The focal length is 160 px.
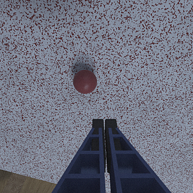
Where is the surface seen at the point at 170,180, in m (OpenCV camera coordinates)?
(0.203, 0.232, 0.427)

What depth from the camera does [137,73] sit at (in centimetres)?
27.2

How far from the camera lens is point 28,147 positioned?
0.36 m

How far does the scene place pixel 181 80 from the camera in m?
0.28

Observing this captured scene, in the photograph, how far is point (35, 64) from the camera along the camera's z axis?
10.40 inches

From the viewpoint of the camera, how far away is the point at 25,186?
1582 mm

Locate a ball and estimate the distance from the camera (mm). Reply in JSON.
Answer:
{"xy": [85, 81], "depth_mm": 238}

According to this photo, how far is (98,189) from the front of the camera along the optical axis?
6.2 cm

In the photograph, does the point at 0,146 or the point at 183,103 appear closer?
the point at 183,103

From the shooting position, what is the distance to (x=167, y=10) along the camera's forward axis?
22.4 centimetres

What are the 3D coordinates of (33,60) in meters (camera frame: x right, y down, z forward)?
(-0.105, -0.060, 0.260)

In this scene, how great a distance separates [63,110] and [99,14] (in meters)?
0.18

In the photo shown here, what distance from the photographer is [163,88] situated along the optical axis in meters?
0.29

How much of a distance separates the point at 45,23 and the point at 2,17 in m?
0.06

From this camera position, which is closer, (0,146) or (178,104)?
(178,104)

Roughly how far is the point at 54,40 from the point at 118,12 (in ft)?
0.35

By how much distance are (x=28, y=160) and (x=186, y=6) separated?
1.455 feet
